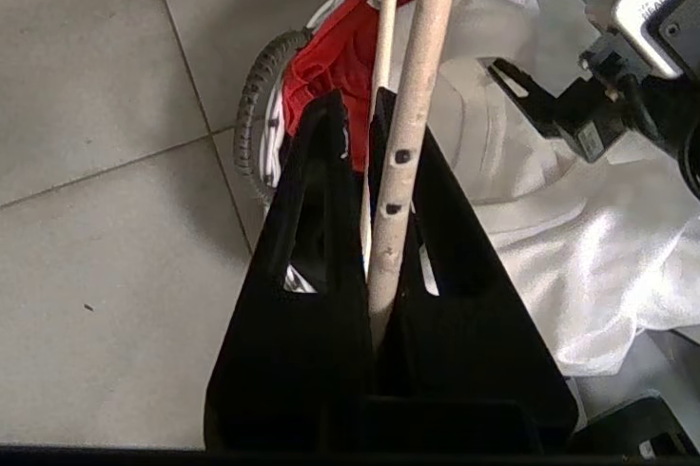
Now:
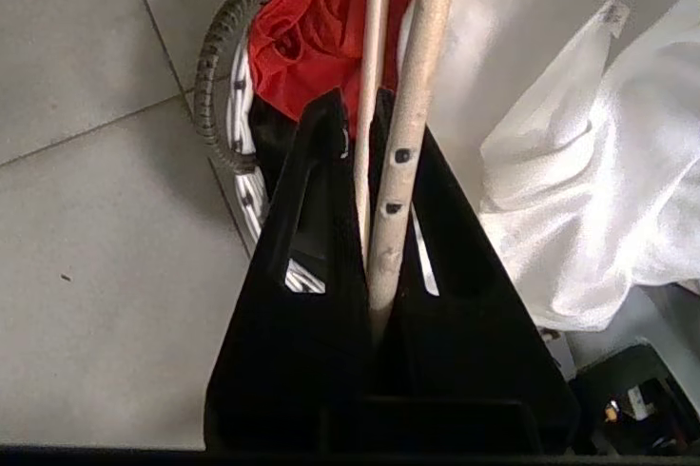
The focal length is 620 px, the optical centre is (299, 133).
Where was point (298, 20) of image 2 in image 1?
[329, 66]
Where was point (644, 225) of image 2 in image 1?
[648, 274]
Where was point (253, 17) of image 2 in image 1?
[289, 61]
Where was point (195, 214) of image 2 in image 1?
[216, 251]
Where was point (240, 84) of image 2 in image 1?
[273, 122]
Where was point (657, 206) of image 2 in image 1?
[661, 257]
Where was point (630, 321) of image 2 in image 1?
[640, 373]
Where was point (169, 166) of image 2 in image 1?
[194, 204]
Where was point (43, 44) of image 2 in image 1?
[83, 82]
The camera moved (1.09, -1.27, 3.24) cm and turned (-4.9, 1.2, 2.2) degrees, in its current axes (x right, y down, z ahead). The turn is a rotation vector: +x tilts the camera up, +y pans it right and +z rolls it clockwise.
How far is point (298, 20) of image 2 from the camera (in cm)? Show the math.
Match in image 1: (329, 66)
Lens distortion: small
Without the rotation = (329, 66) rotated by (4.9, -1.2, -2.2) degrees = (313, 11)
Parallax in x = 313 - 298 = 15 px
Pixels from centre = 313 - 299 = 14 px
Depth = (focal length * move right - pixels from centre * move ahead) / parallax = (620 * 1.09 - 14 * 3.24) / 15 = (675.8 - 45.36) / 15 = 630.44 / 15 = 42.0 cm
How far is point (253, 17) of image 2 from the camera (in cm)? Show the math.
Match in image 1: (289, 61)
Lens distortion: small
Without the rotation = (289, 61) rotated by (4.9, -1.2, -2.2) degrees = (272, 7)
Parallax in x = 272 - 253 = 19 px
Pixels from centre = 272 - 299 = -27 px
Depth = (focal length * move right - pixels from centre * move ahead) / parallax = (620 * 1.09 - (-27) * 3.24) / 19 = (675.8 - (-87.48)) / 19 = 763.28 / 19 = 40.2 cm
